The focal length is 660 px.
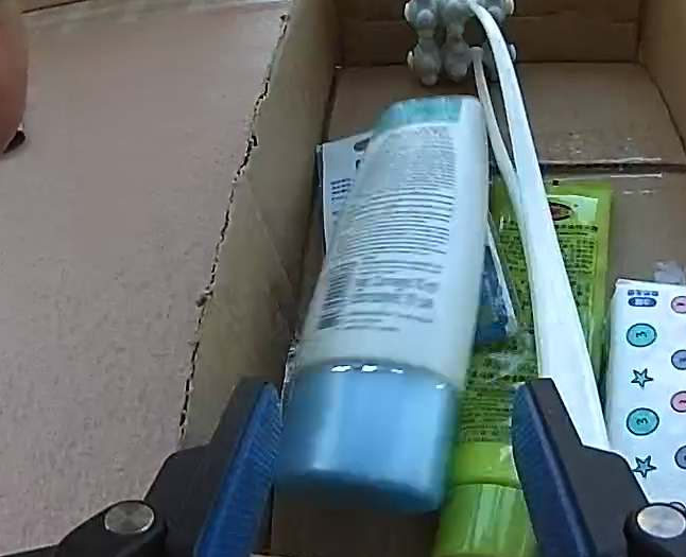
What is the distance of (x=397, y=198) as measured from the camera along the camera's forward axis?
0.178 m

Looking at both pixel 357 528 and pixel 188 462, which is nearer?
pixel 188 462

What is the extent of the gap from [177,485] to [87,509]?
11.2 cm

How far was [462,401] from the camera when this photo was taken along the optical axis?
0.154 metres

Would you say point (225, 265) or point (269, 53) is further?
point (269, 53)

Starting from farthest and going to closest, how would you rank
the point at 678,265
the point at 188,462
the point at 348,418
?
the point at 678,265, the point at 348,418, the point at 188,462

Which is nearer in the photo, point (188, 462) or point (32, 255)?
point (188, 462)

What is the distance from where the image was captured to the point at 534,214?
0.564ft

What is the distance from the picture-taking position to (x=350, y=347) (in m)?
0.151

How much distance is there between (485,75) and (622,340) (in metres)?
0.143

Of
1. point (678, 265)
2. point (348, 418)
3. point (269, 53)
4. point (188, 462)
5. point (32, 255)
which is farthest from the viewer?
point (269, 53)

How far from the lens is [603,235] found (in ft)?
0.637

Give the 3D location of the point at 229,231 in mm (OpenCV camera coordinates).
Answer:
(-28, -11, 161)

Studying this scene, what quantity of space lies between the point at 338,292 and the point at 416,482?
0.052 metres

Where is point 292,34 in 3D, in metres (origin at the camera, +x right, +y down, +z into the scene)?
(-0.019, -0.087, 0.224)

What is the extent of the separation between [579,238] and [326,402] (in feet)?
0.324

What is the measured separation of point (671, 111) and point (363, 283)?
0.171 metres

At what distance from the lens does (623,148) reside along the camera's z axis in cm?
24.0

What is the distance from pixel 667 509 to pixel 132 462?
0.156 m

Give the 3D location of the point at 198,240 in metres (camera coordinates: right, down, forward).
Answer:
(-0.054, -0.014, 0.242)

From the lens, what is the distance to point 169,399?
0.200m

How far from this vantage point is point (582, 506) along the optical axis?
78 millimetres

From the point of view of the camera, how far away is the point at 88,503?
179mm
